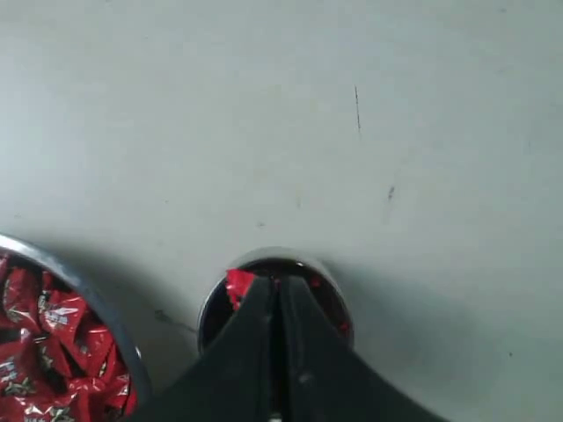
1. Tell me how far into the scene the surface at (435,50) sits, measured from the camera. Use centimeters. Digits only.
28
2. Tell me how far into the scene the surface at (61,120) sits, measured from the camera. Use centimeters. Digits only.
27
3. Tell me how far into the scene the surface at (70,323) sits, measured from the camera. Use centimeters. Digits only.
24
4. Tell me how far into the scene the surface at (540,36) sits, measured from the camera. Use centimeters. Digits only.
28
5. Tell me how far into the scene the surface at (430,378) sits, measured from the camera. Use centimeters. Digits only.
25
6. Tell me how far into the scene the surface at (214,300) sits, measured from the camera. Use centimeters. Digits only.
19
